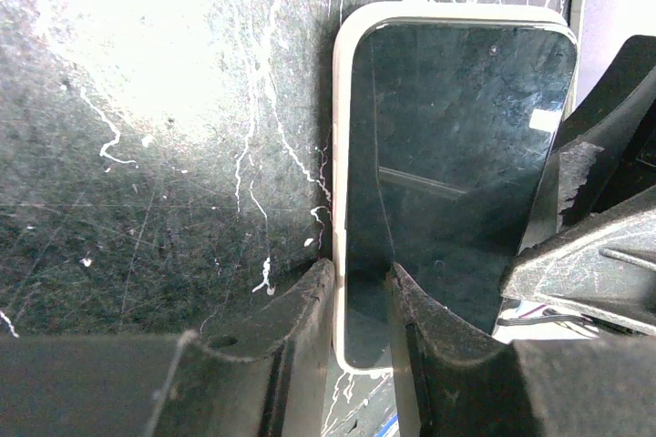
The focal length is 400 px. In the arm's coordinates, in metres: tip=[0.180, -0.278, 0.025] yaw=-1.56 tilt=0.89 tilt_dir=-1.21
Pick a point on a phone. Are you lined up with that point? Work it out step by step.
Phone: at (453, 72)
Going straight down, the gripper lands at: (358, 269)
Gap right in the image ≈ 0.027 m
Gap up in the image ≈ 0.070 m
Image right, in the arm's axes = (cos(yaw), sin(yaw)) = (cos(-1.56), sin(-1.56)) = (0.011, -1.000)
Image up, in the arm's axes = (-sin(yaw), cos(yaw)) = (1.000, 0.011)
Move = gap right × image right + gap up × image up = 0.027 × (0.011, -1.000) + 0.070 × (1.000, 0.011) = (0.070, -0.026) m
Goal = tip + move = (0.180, -0.278) + (0.070, -0.026) = (0.250, -0.304) m
Distance to move = √(0.070² + (-0.026)²) = 0.075 m
Lined up (within 0.02 m)? 0.075 ≥ 0.02, so no
